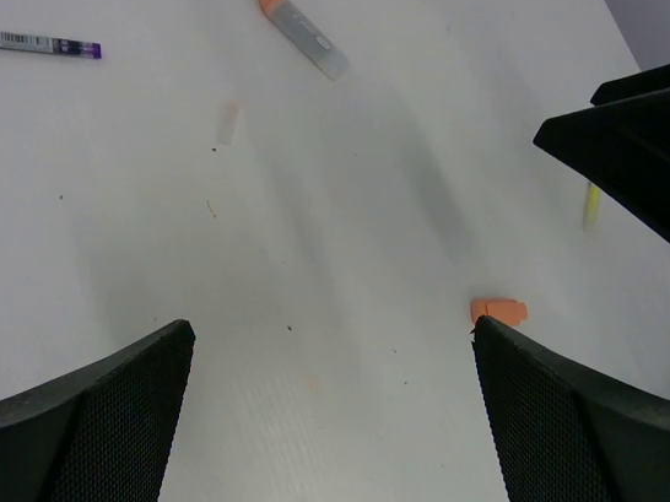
The picture puts the point at <492, 28> at a depth of 0.51 m.
As the crow flies, the point at <169, 381> to the yellow pen at <593, 203> is 0.48 m.
The distance between the lens and the yellow pen at <593, 203> is 0.49 m.
